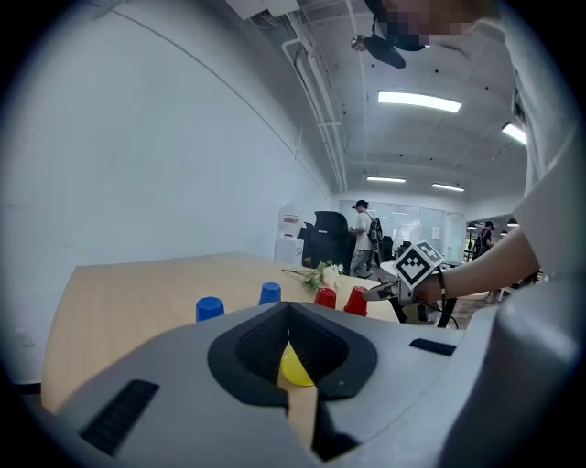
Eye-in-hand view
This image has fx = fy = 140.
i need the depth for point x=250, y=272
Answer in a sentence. The z-distance from the camera to point x=250, y=272 is 24.7 inches.
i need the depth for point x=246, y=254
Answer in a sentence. The z-distance from the camera to point x=246, y=254 is 39.4 inches.
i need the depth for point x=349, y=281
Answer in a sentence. The z-distance from the camera to point x=349, y=281 is 25.3 inches.
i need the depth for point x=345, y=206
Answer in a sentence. The z-distance from the camera to point x=345, y=206 is 203.5 inches.
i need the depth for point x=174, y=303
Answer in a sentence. The z-distance from the camera to point x=174, y=303 is 11.1 inches.
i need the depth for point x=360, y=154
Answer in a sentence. The z-distance from the camera to point x=360, y=154 is 157.5 inches.
